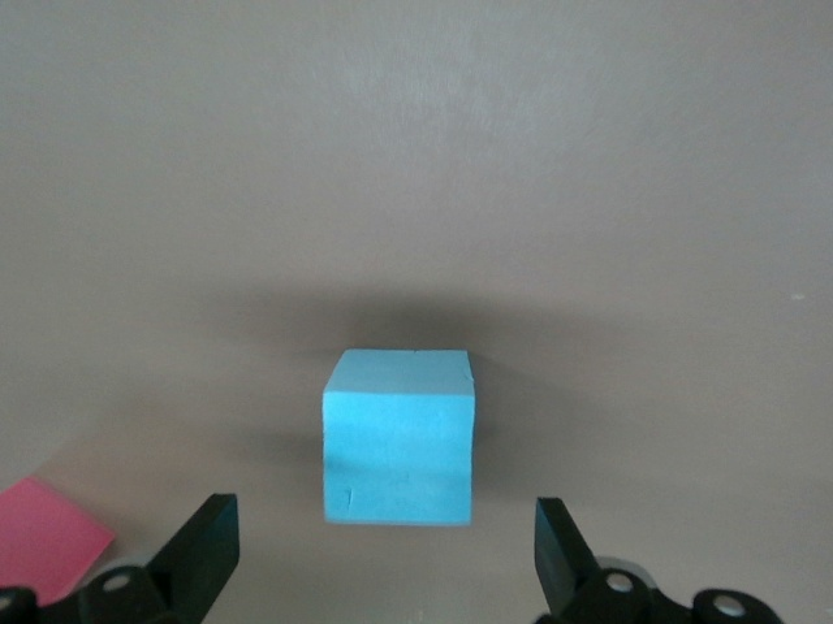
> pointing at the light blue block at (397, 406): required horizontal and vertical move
Right: 0.001 m, up: 0.023 m
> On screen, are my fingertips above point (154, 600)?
Yes
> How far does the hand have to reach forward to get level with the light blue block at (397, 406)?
0.040 m
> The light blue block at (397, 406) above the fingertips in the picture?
Yes
